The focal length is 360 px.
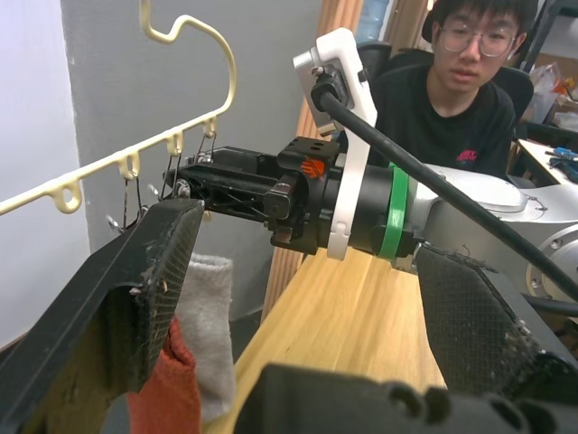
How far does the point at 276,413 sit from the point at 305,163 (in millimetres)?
148

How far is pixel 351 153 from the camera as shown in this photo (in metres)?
0.18

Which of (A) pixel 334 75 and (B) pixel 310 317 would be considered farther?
(B) pixel 310 317

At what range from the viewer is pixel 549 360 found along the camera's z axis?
0.200ft

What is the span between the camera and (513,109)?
0.90m

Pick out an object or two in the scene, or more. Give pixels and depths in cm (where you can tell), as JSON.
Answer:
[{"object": "hanging red sock", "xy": [167, 385]}, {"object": "person", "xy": [455, 109], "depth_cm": 87.5}]

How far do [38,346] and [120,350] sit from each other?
13 mm

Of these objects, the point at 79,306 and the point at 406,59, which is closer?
the point at 79,306

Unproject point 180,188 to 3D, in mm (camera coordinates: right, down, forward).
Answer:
(-55, -14, 183)

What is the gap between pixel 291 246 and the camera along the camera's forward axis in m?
0.20

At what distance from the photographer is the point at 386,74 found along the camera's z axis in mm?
901

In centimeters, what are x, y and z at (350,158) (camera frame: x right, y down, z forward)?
(3.1, -2.9, 18.0)

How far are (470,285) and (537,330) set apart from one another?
0.67 inches

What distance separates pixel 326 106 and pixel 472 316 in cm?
9.2

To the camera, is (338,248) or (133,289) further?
(338,248)

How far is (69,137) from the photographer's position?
95.0 centimetres

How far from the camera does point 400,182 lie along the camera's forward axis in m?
0.18

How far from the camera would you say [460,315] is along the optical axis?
82 mm
